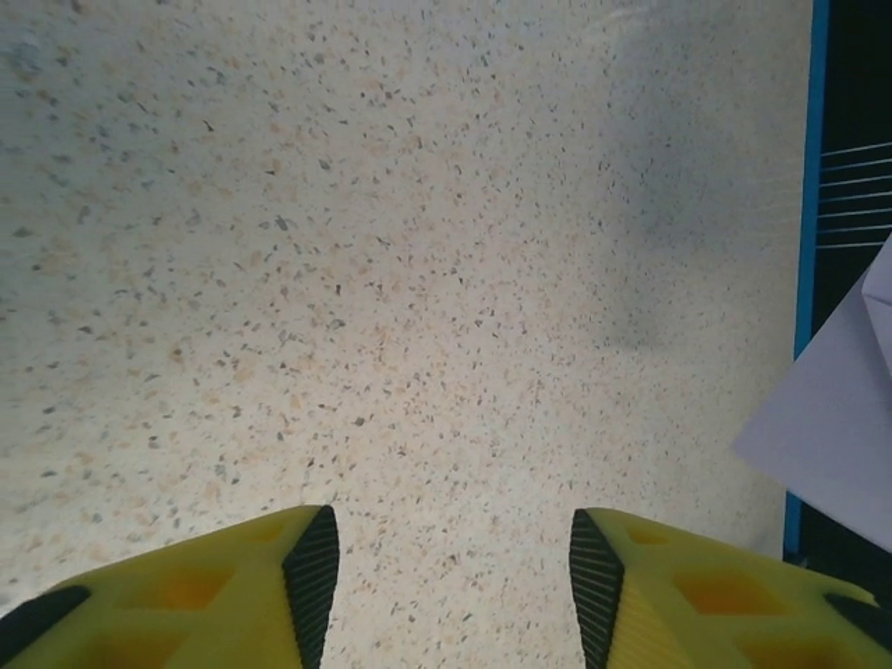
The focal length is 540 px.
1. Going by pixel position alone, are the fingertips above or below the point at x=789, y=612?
above
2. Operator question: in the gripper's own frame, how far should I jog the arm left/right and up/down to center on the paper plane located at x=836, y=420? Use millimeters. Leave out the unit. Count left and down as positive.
[-147, 50]
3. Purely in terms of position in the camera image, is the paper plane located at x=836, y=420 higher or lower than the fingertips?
higher
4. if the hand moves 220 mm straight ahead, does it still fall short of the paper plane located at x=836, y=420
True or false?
false
